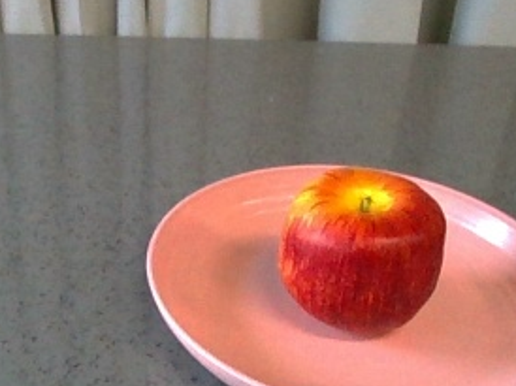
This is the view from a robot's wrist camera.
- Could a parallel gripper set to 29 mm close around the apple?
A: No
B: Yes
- A: No
